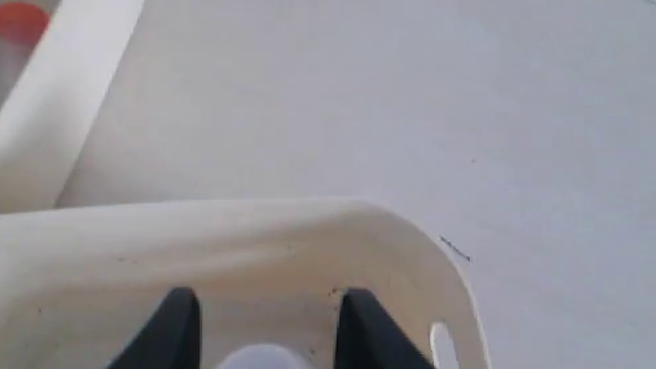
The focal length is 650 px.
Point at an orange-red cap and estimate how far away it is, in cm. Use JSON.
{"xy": [19, 23], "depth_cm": 43.1}
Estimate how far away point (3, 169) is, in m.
0.307
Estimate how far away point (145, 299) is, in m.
0.383
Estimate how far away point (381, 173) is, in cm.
42.1
